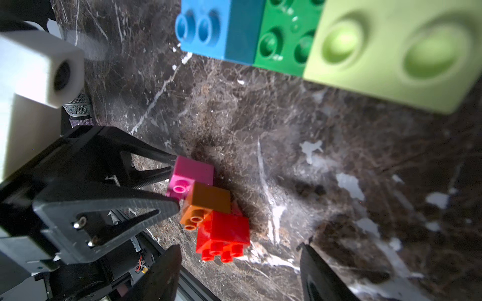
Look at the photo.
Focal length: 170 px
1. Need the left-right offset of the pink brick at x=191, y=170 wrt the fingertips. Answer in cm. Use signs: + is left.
3.9
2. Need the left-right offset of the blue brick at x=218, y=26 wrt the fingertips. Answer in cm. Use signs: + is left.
0.8
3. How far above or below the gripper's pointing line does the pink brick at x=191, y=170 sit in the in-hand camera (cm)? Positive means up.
1.6
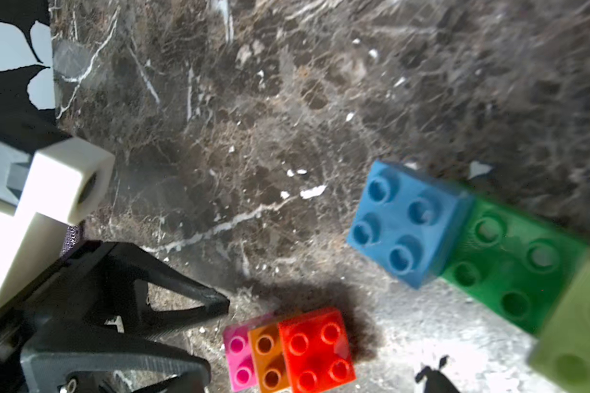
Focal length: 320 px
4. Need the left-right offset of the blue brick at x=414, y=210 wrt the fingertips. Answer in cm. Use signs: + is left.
-3.4
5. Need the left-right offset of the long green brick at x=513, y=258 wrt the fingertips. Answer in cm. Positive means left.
-6.6
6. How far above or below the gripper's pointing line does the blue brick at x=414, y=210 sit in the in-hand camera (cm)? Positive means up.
3.7
